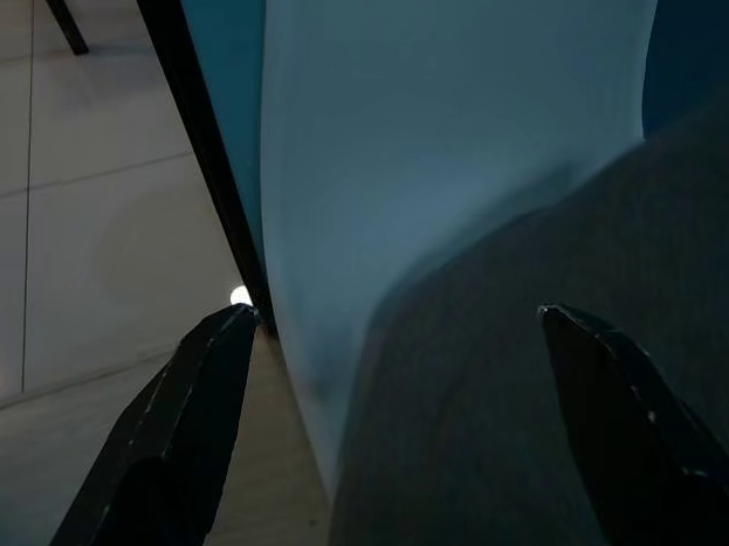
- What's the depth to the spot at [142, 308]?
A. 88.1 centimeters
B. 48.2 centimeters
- A
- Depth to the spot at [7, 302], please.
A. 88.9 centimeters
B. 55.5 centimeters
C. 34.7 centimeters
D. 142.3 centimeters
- A
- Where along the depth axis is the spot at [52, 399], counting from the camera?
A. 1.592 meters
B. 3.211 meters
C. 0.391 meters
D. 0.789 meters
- D
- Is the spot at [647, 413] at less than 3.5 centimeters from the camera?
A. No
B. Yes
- A
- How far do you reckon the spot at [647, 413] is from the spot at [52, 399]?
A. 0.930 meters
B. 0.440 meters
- A
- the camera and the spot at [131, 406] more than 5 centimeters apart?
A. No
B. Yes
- B
